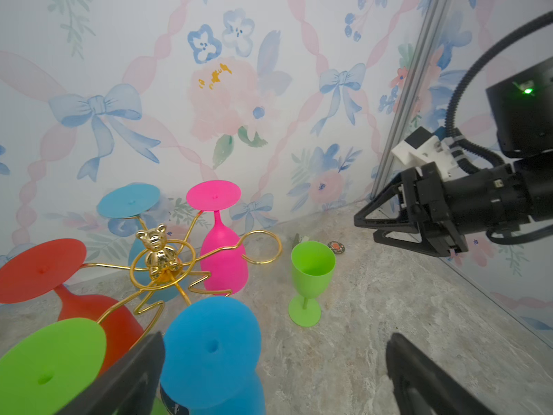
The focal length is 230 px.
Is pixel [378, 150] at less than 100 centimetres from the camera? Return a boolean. true
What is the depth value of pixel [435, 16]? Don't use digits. sixty-two centimetres
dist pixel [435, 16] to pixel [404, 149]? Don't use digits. fifty-four centimetres
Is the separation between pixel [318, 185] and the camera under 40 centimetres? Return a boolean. false
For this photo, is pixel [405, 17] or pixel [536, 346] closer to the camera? pixel [536, 346]
